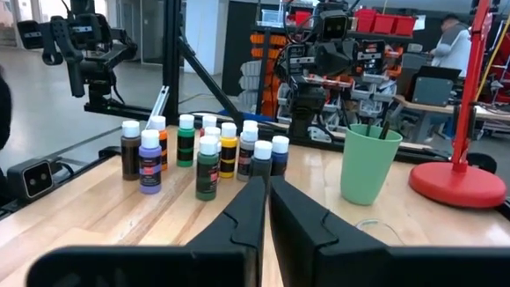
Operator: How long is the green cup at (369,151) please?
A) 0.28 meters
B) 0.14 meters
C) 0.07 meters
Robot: B
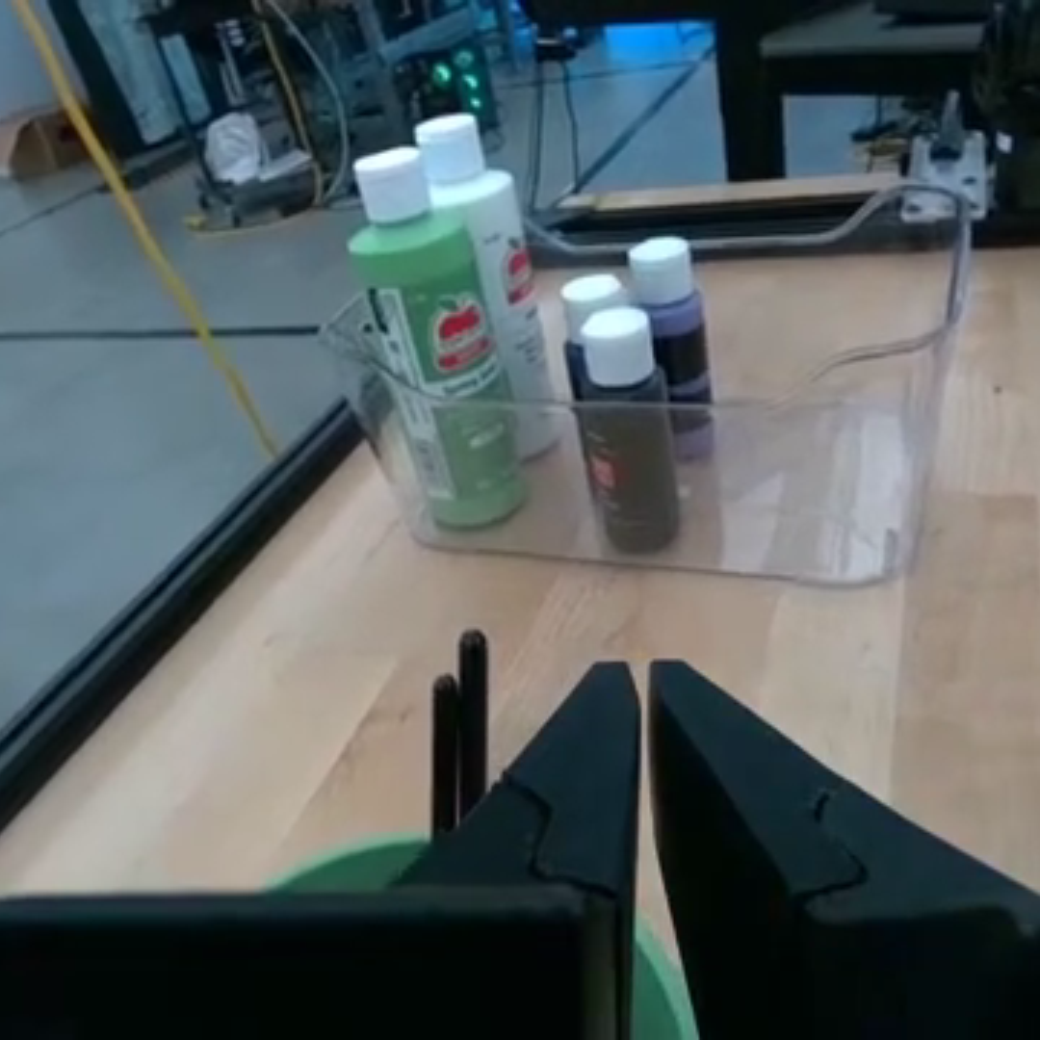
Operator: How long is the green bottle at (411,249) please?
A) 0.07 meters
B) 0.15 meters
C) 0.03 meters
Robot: B
